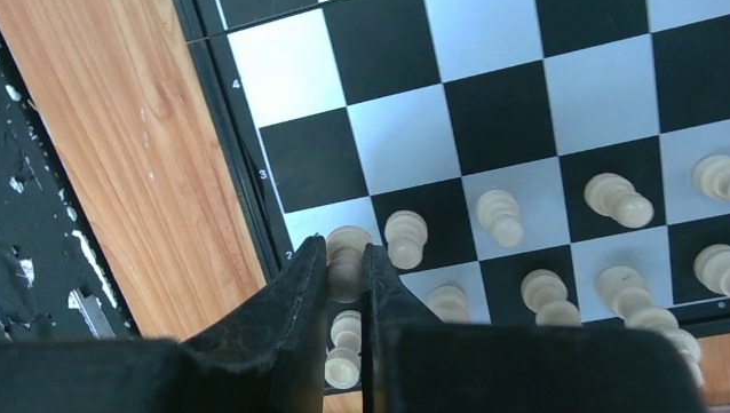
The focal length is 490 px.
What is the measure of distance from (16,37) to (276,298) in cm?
19.0

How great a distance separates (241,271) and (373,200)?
0.080 metres

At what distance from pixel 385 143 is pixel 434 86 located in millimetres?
27

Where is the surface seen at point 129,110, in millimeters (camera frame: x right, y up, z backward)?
(-102, 42, -211)

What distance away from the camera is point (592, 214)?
185mm

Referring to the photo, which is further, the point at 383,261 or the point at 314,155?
the point at 314,155

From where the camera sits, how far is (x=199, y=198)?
22.1 cm

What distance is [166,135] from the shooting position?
213 millimetres

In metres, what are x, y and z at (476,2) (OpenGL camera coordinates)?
(0.038, 0.069, -0.165)

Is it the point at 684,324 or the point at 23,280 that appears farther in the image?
the point at 23,280

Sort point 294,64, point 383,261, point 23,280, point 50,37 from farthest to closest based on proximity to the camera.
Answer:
point 23,280, point 50,37, point 294,64, point 383,261

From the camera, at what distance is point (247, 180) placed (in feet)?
0.631

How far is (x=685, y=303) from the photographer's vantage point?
19.3 centimetres

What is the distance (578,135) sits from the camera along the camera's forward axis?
176mm

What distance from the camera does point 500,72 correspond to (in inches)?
6.75

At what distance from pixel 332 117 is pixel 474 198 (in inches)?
2.43

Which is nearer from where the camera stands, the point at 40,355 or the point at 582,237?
the point at 40,355

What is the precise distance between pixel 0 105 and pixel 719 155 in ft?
0.962

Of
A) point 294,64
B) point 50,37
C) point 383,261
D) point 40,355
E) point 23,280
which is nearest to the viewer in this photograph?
point 40,355

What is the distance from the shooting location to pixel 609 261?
0.190m

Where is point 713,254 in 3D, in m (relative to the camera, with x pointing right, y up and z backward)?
(0.128, -0.018, -0.180)

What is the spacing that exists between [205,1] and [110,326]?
170mm

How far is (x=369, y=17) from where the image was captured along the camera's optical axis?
170 mm
